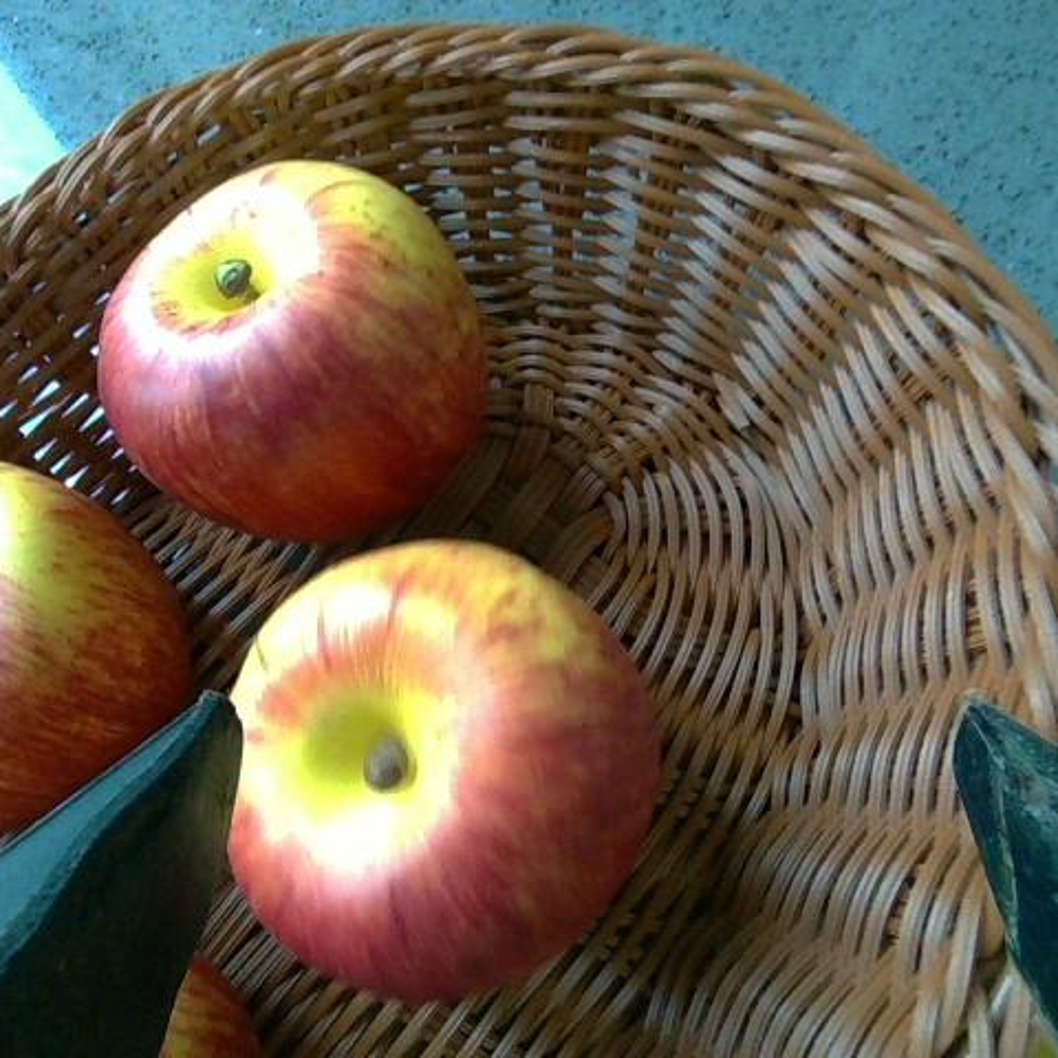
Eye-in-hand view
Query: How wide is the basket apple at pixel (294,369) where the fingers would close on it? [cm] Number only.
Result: 7.2
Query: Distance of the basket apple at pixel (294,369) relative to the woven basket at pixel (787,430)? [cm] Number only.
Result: 11.8
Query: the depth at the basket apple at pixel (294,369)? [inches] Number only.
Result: 5.9
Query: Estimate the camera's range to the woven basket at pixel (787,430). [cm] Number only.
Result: 20.7
